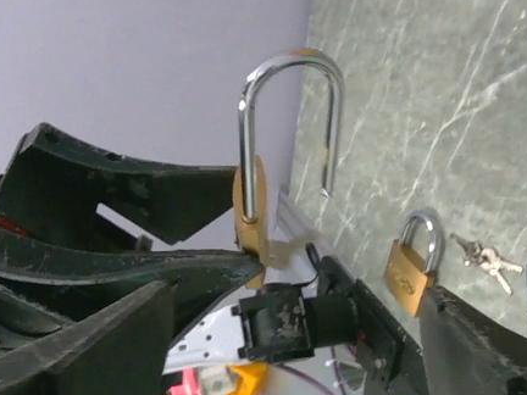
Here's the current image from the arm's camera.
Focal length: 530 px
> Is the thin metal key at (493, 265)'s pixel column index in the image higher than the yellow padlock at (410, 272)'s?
yes
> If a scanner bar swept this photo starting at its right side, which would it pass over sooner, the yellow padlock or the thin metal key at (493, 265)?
the thin metal key
